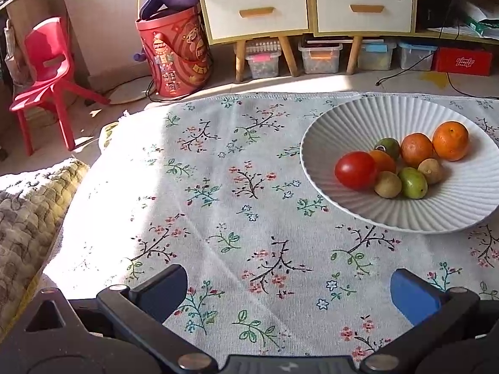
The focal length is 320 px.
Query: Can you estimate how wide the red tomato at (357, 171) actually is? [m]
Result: 0.037 m
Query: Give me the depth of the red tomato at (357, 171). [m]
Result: 0.269 m
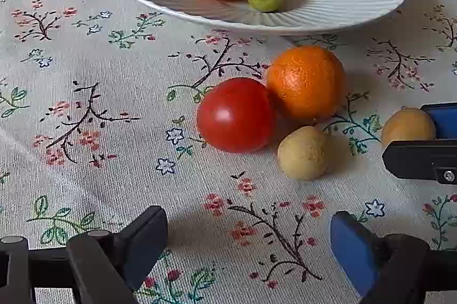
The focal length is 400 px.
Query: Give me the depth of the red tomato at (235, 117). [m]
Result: 0.175 m
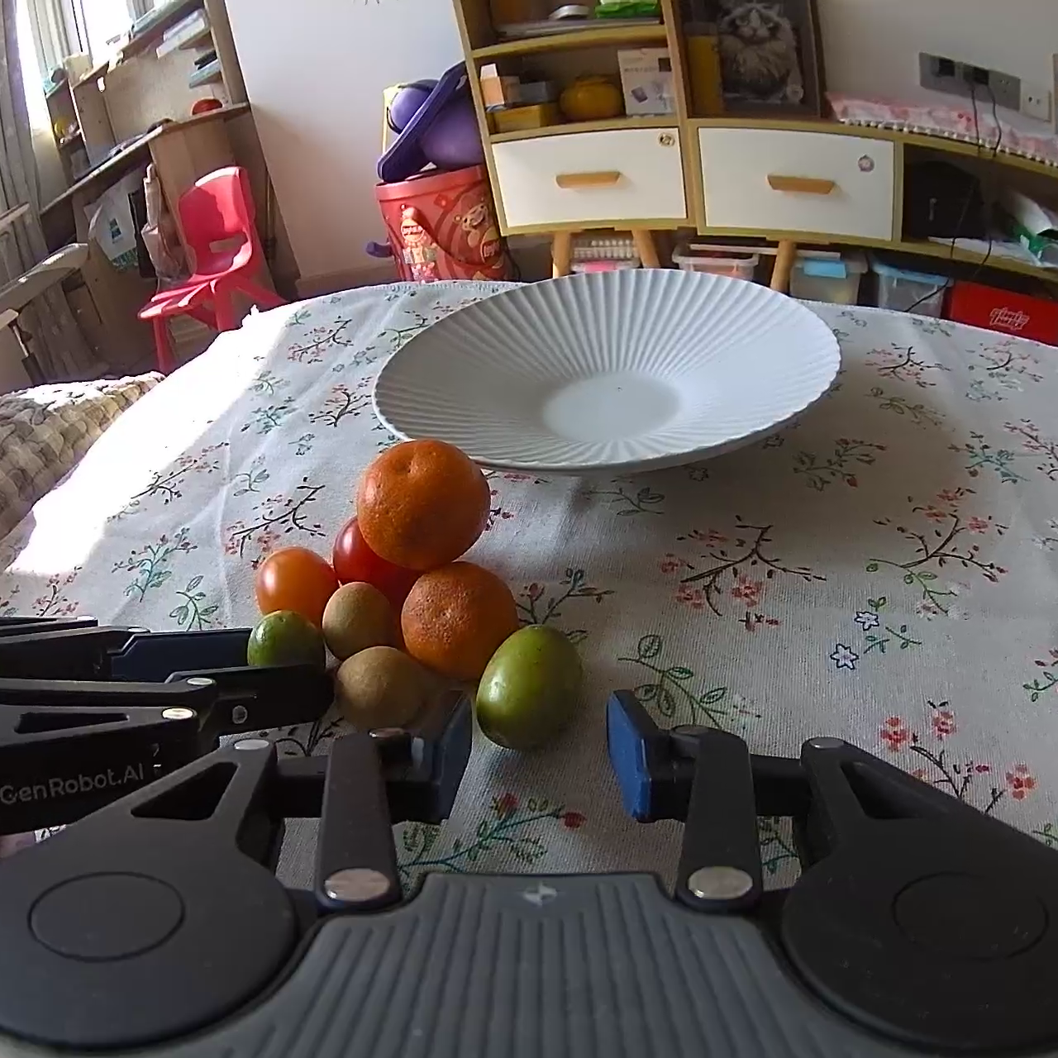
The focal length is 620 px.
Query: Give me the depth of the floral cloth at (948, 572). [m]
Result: 0.189 m
